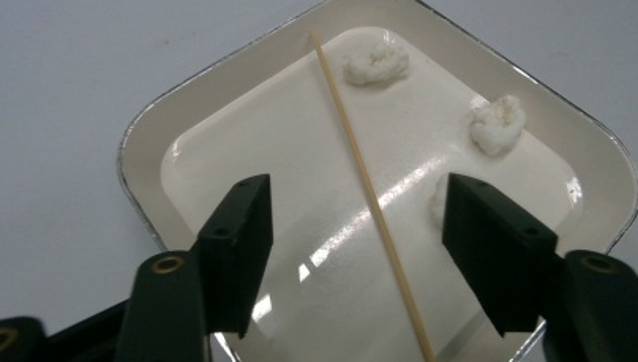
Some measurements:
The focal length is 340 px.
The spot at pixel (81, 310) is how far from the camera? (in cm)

12.3 centimetres

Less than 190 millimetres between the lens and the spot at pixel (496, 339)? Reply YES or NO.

YES

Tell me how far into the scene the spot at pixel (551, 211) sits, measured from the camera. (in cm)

13.1 centimetres

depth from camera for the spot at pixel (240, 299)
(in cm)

7.0 centimetres

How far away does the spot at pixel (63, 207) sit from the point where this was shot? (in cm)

14.0 centimetres

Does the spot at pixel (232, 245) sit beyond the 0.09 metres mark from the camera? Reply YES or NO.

NO

